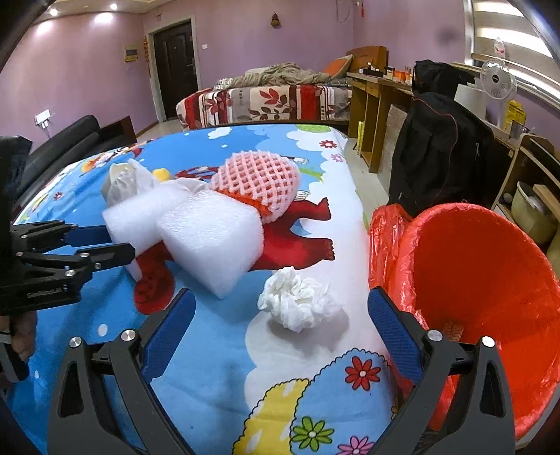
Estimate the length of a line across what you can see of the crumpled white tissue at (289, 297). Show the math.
Actual size ~ 4.7 cm
Opposite edges: (264, 285), (328, 318)
Size in the image = sqrt((328 - 264)**2 + (318 - 285)**2) = 72 px
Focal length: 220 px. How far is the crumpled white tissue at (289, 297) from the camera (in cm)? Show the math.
Depth = focal length * actual size / size in the image = 220 * 4.7 / 72 = 14.4 cm
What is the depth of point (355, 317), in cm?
14.6
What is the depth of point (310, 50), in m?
2.499
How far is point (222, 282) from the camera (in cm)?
15.3
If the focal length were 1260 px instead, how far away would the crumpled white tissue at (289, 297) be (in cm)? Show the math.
Depth = focal length * actual size / size in the image = 1260 * 4.7 / 72 = 82.2 cm
